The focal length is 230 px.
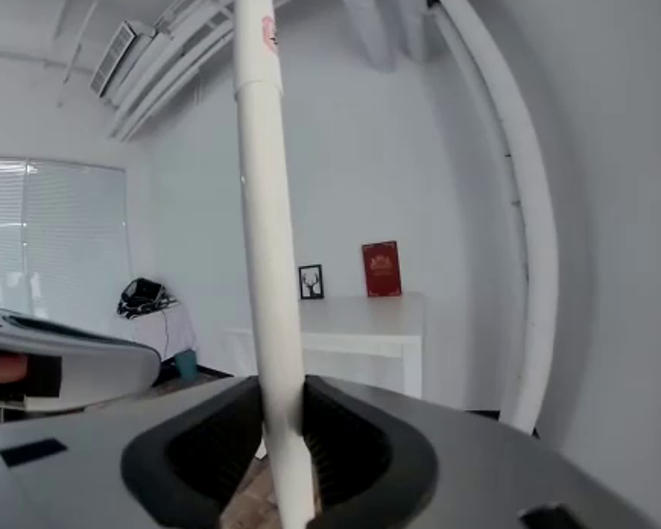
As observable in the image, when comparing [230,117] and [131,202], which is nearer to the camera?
[230,117]

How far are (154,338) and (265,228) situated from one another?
212.2 centimetres

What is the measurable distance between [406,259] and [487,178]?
537mm

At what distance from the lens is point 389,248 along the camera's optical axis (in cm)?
112.7

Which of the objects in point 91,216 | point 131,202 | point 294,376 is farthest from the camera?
point 131,202

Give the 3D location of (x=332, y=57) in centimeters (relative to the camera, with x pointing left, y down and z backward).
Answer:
(-6.1, -129.0, -116.2)

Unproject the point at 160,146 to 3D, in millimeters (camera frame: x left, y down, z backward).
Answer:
(1831, -1340, -1948)

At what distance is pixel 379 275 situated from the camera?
1156 mm

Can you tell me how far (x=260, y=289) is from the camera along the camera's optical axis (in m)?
0.10

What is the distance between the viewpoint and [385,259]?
3.735 ft

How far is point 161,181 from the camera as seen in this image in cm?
194.5

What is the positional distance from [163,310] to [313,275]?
141.7cm

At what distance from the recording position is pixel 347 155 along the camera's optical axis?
3.939 feet

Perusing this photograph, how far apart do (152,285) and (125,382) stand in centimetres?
223.8

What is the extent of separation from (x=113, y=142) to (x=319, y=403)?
314.5 centimetres

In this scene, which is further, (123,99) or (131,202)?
(131,202)

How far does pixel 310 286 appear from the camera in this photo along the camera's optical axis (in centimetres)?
134.3

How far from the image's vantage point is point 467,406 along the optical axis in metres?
1.04

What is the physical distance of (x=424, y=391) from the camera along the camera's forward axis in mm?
1126

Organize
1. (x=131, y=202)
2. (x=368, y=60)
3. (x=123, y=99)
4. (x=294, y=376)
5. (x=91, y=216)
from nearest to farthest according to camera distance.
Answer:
(x=294, y=376), (x=368, y=60), (x=123, y=99), (x=91, y=216), (x=131, y=202)

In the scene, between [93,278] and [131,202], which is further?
[131,202]

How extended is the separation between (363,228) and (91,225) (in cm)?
252.3

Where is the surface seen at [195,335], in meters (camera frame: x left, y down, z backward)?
(1.248, 0.673, -1.858)
